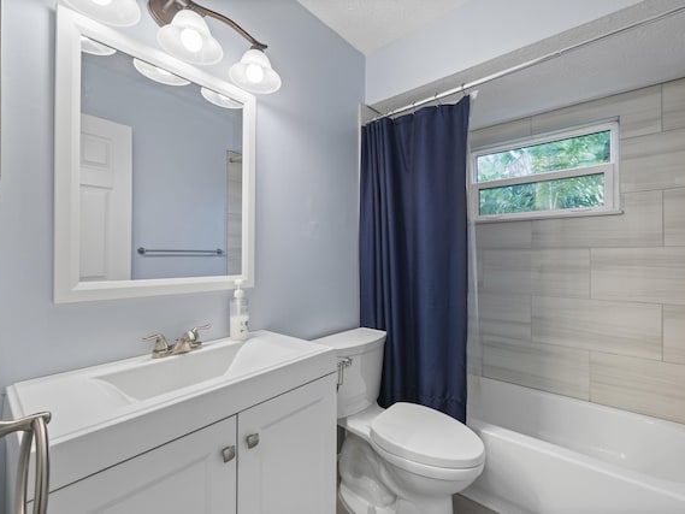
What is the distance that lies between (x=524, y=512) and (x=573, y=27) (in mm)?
2009

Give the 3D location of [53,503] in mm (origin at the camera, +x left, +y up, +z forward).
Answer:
(523, -447, 605)

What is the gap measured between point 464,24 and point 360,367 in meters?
1.76

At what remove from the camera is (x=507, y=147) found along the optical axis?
2.18m

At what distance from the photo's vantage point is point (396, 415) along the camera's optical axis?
1.50 metres

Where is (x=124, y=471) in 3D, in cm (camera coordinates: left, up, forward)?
(45, -45, 69)

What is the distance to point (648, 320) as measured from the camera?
171 centimetres

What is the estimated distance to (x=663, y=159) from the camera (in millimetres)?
1665

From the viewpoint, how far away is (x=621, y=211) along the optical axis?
5.82 ft

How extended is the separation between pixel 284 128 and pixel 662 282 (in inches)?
81.5

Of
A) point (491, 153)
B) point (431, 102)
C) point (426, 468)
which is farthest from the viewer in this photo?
point (491, 153)

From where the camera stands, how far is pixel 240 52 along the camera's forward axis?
139 centimetres

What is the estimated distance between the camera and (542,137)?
6.70 ft

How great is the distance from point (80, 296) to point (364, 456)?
137 centimetres

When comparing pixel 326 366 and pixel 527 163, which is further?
pixel 527 163

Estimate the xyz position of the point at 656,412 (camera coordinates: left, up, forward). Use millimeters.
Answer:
(-1633, -807, 1681)

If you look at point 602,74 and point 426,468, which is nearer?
point 426,468

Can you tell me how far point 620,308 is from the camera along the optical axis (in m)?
1.79

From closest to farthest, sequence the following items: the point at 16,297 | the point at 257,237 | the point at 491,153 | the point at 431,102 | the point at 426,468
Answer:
the point at 16,297 → the point at 426,468 → the point at 257,237 → the point at 431,102 → the point at 491,153

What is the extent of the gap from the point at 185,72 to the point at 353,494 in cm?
194

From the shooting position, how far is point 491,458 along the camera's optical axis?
1.44m

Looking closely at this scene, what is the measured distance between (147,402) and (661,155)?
2439 mm

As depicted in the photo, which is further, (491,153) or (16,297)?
(491,153)
